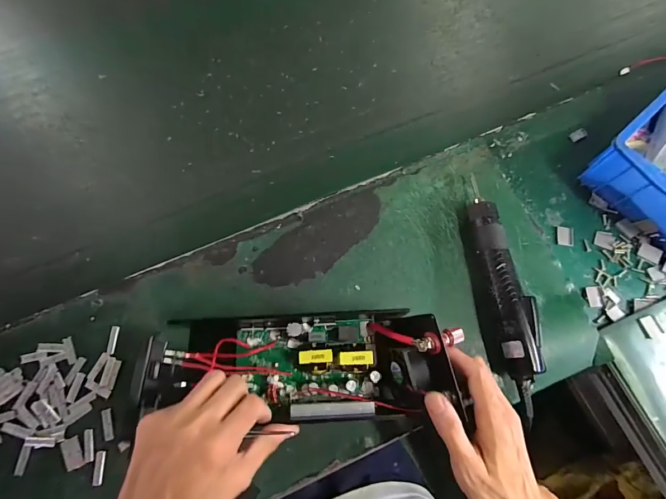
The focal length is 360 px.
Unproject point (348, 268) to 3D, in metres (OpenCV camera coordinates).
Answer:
(0.018, 0.023, 0.427)

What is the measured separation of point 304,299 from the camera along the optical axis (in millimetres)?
412

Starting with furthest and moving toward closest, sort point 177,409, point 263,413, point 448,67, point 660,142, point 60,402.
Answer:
point 448,67 → point 660,142 → point 60,402 → point 263,413 → point 177,409

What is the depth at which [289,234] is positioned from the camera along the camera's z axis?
0.440 m

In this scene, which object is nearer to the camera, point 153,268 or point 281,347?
point 281,347

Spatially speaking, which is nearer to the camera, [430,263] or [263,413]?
[263,413]

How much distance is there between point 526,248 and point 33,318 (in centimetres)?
58.3

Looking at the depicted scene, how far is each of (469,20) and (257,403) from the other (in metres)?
0.622

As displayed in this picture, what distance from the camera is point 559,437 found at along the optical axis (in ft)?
3.421

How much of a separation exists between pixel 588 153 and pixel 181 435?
56.7 cm

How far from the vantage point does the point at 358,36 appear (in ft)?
1.799

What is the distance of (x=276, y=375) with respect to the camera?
0.377m

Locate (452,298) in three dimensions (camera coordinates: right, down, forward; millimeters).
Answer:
(139, 58, 415)

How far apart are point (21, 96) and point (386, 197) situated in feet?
1.936

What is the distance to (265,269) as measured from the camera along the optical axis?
1.393 ft

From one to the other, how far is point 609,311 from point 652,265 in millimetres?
84

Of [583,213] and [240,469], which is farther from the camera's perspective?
[583,213]

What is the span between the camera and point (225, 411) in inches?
10.65

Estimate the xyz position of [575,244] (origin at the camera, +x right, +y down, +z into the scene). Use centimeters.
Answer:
(29.9, -0.6, 43.9)

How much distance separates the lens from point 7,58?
0.597 m

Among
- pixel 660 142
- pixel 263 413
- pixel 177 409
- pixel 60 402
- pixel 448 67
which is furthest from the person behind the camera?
pixel 448 67

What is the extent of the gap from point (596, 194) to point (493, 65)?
240mm

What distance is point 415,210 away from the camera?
451 mm
